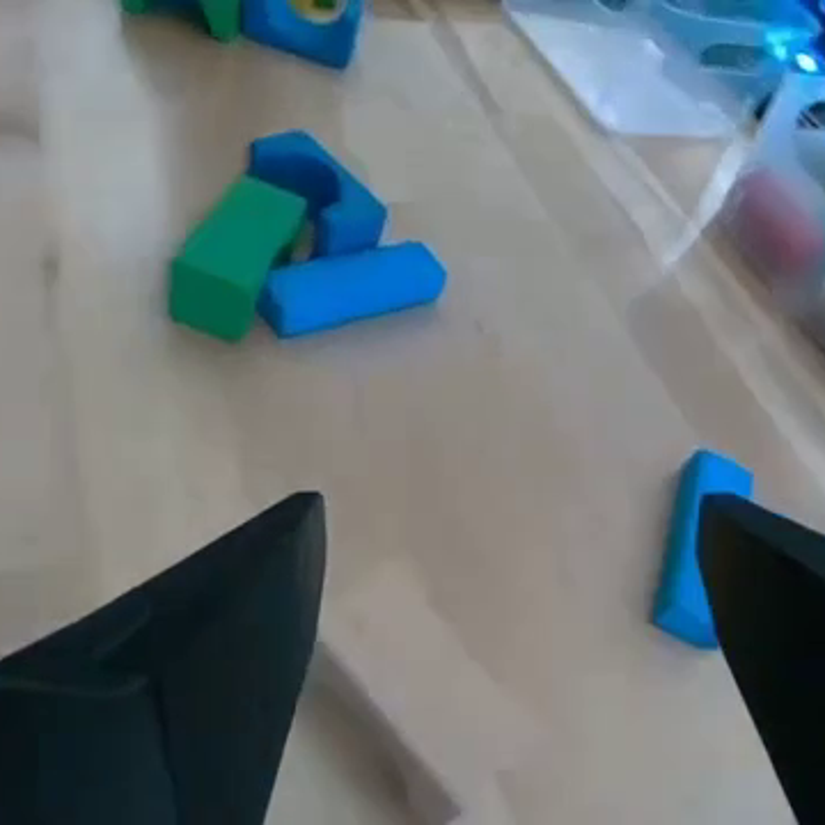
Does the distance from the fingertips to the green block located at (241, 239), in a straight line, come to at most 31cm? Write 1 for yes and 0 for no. 1
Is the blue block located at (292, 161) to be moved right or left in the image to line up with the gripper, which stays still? Right.
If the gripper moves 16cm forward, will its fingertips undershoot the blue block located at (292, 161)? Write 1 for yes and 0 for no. 1
